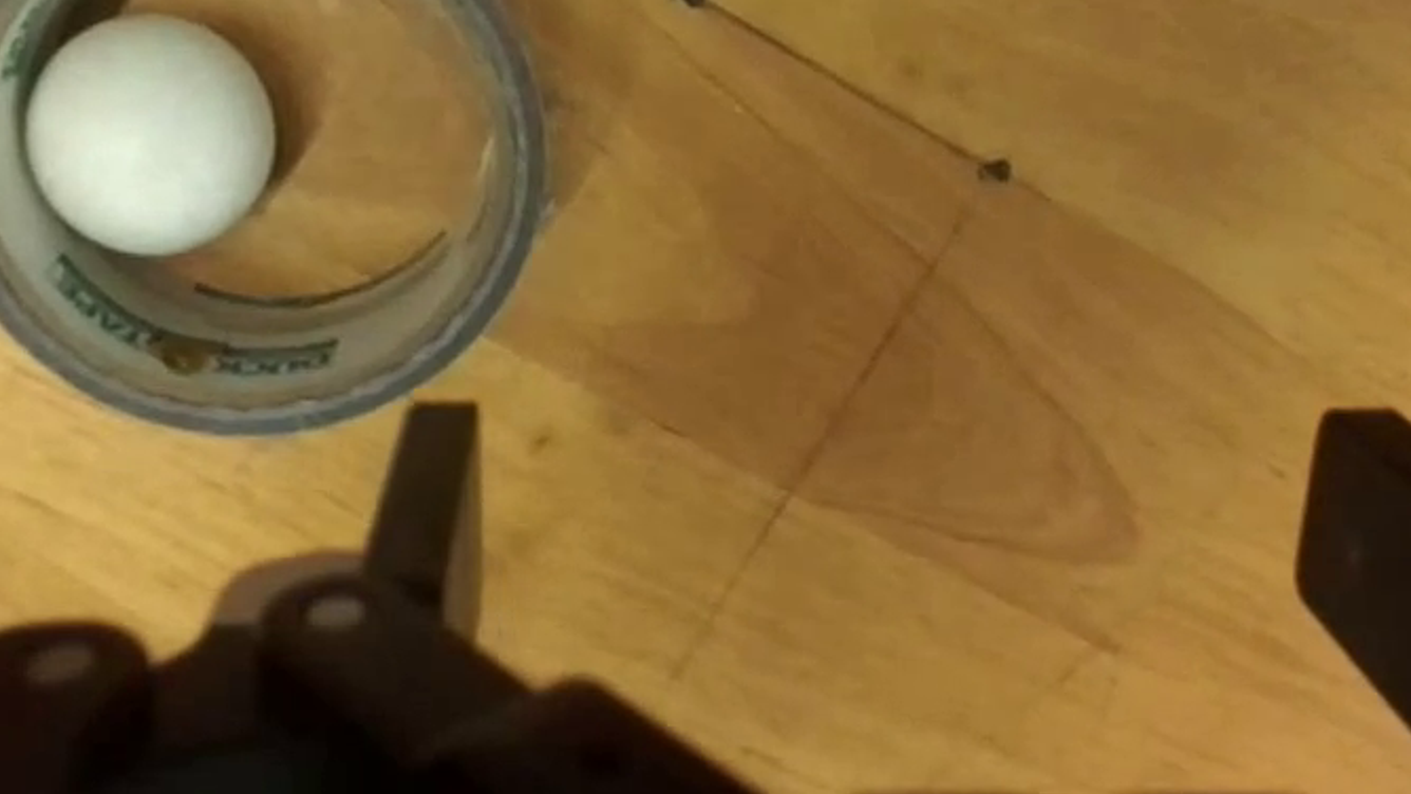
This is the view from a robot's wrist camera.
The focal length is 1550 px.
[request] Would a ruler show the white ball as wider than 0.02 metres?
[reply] Yes
